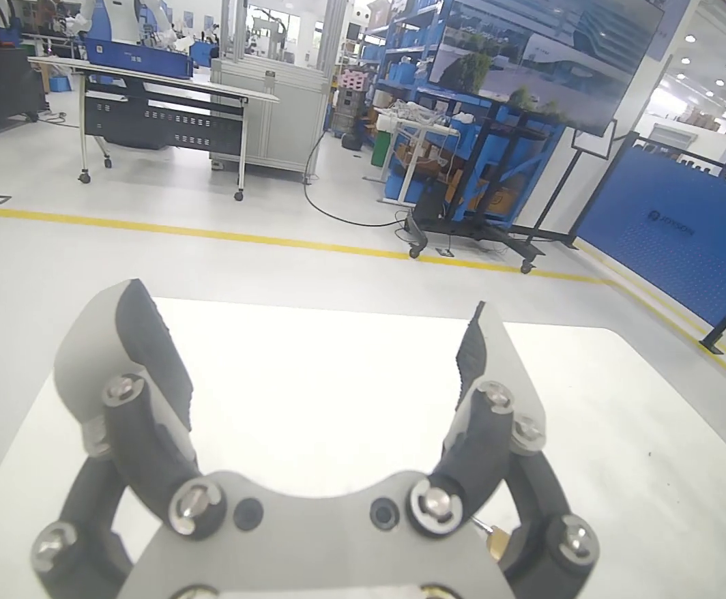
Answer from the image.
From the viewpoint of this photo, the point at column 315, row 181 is 3.21 metres away.
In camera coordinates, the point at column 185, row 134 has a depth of 2.10 metres.
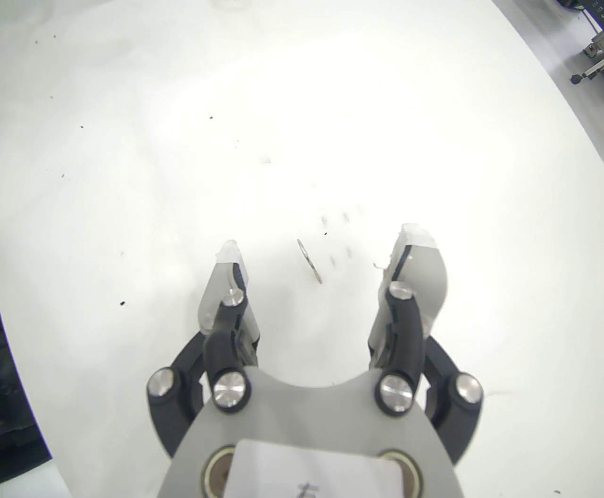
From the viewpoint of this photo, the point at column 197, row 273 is 0.15 metres away.
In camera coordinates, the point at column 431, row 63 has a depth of 0.23 metres.
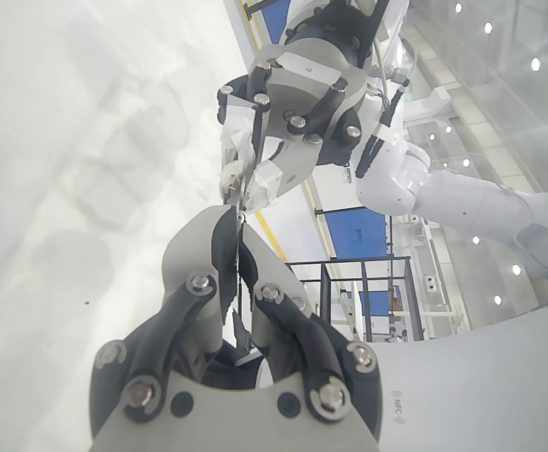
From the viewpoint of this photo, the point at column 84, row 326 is 0.16 metres away.
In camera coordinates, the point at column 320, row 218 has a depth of 4.70 metres.
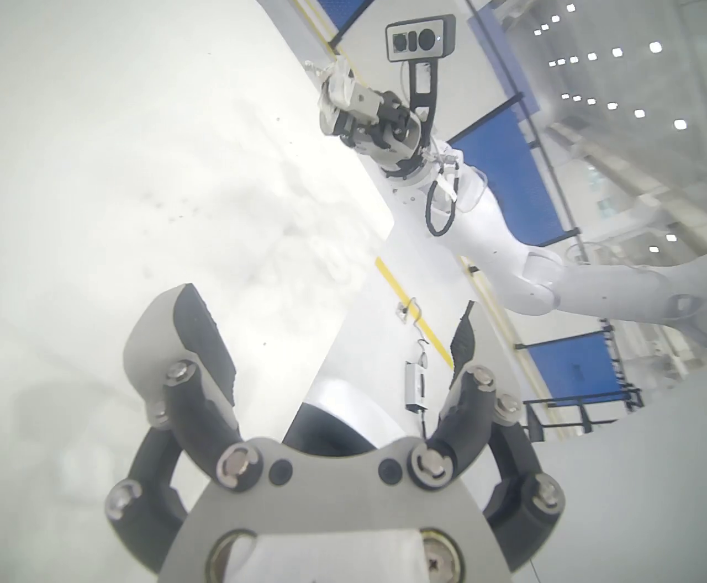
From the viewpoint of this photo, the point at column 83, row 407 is 0.18 metres away.
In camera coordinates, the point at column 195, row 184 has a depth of 0.30 metres.
